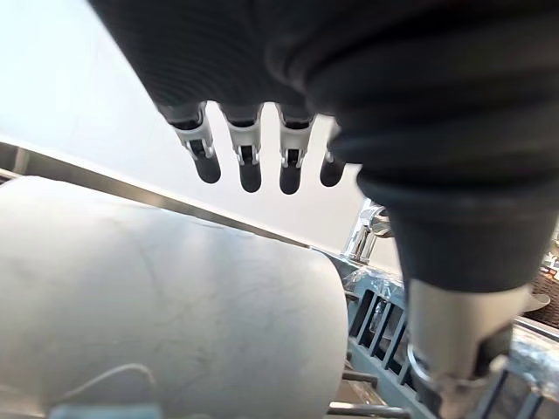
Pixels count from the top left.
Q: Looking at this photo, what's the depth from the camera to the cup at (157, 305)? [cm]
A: 7.5 centimeters
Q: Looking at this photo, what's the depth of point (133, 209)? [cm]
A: 8.9 centimeters
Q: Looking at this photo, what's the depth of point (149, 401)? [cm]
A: 6.0 centimeters
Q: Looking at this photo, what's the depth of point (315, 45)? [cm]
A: 5.0 centimeters
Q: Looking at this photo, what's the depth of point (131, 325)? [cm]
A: 7.1 centimeters
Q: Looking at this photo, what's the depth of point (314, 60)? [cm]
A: 5.4 centimeters
